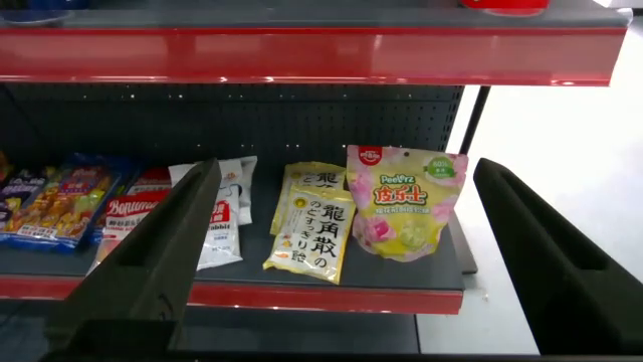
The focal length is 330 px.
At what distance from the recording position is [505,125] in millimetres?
1618

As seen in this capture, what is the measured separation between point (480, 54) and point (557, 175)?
1484 mm

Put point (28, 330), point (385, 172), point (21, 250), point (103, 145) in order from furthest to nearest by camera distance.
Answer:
point (28, 330), point (103, 145), point (21, 250), point (385, 172)

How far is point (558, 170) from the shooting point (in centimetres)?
144.9

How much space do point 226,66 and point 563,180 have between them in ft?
5.24

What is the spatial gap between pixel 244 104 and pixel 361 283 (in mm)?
406

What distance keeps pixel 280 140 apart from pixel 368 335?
58.2cm

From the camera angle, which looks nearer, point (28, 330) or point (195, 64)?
point (195, 64)

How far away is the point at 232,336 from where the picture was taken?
2.973ft

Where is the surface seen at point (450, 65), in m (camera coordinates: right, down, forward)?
(0.095, -0.088, 0.247)

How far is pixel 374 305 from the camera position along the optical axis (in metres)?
0.56

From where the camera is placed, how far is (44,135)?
0.73 meters

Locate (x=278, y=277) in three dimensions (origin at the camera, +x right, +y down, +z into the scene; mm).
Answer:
(-74, 158, 560)

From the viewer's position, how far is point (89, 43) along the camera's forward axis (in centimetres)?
25.3

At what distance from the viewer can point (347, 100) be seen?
2.130 feet

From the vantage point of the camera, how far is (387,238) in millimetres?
554

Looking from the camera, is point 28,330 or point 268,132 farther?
point 28,330

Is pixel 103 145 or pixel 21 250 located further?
pixel 103 145

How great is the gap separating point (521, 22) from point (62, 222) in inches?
30.02

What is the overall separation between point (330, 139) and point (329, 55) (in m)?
0.46

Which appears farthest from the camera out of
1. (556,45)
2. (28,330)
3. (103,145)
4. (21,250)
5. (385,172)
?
(28,330)

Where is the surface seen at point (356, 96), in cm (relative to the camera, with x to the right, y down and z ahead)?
(6.5, -16.9, 64.4)

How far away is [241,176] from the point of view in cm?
67.1
